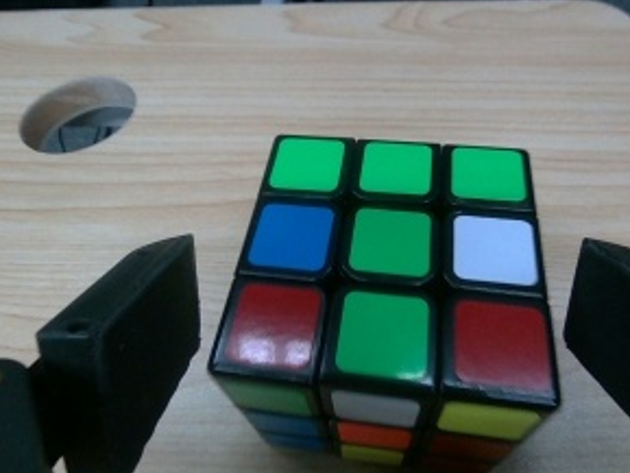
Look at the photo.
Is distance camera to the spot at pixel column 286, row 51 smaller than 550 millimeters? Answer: Yes
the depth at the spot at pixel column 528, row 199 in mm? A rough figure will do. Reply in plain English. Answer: The depth is 90 millimeters.
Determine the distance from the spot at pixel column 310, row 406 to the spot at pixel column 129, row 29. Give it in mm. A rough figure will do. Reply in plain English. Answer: Roughly 233 millimeters.
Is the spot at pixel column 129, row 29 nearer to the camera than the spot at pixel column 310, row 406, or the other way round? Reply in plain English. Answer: Closer: the spot at pixel column 310, row 406
